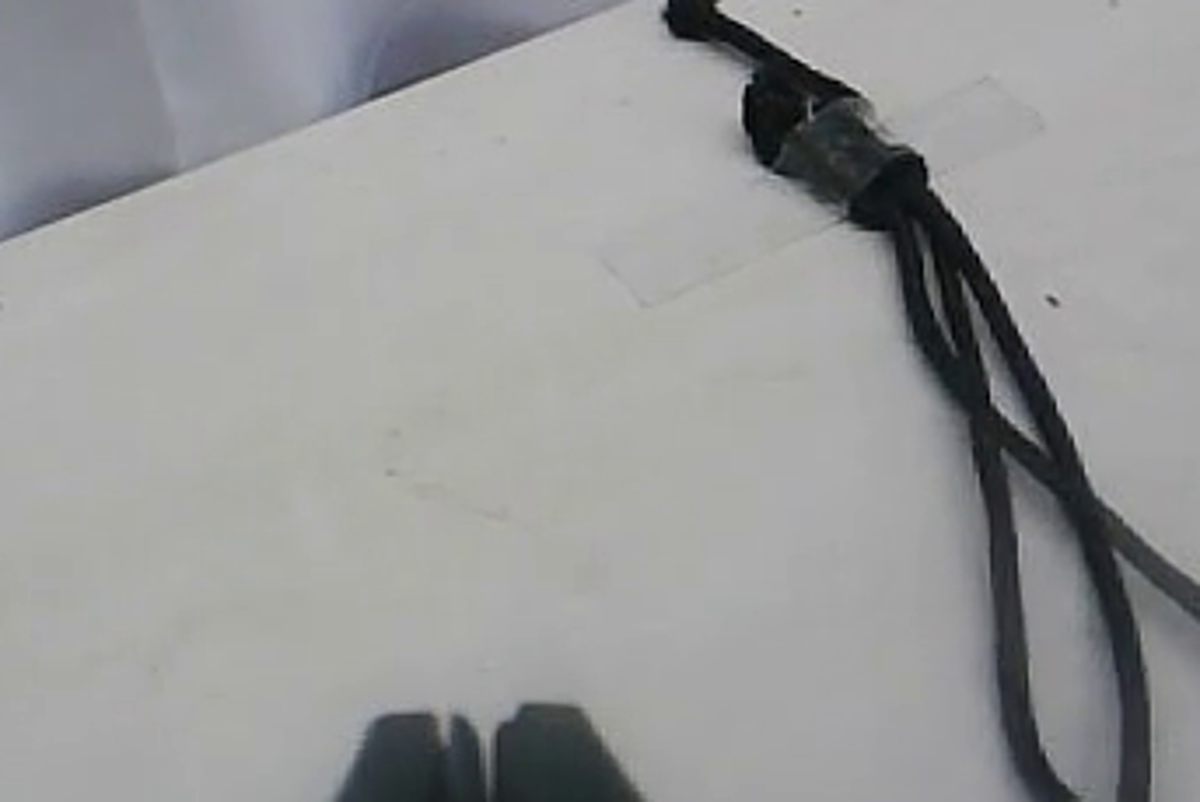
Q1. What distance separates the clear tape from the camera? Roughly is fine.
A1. Around 0.52 meters.

